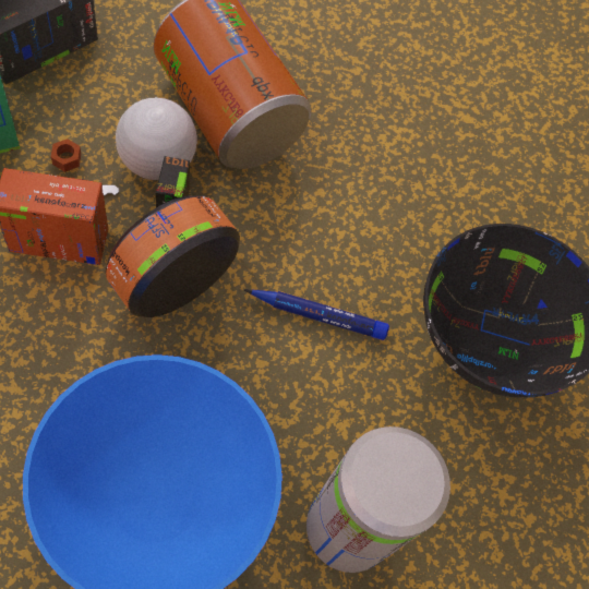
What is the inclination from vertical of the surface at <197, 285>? around 0°
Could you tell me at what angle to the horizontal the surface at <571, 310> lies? around 61°
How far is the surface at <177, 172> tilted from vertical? around 90°
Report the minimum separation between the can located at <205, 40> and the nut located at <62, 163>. around 8.1 cm
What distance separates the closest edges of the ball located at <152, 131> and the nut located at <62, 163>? around 3.0 cm
